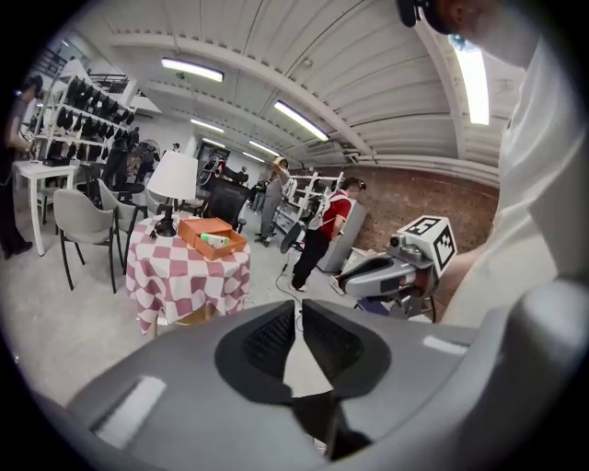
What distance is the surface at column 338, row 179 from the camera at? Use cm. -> Looks like 268.9cm.
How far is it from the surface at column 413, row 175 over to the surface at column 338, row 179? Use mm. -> Straight line: 1483mm.
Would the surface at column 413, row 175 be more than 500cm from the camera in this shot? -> no
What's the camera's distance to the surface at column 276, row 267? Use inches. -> The surface at column 276, row 267 sits about 85.1in away.
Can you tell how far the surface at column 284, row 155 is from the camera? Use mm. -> 4921mm or so.
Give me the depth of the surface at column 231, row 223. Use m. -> Approximately 1.749m.
